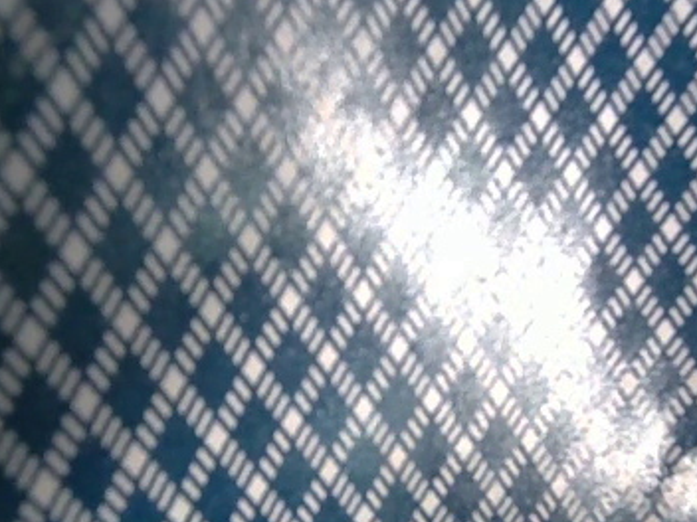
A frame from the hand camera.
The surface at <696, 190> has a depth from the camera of 4.2 cm.
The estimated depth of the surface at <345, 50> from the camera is 3.5 cm.
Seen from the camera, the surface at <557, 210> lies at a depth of 3.9 cm.
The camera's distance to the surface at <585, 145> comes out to 4.0 cm.
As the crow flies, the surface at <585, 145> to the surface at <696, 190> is 0.8 cm.
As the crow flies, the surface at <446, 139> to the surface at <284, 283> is 1.0 cm.
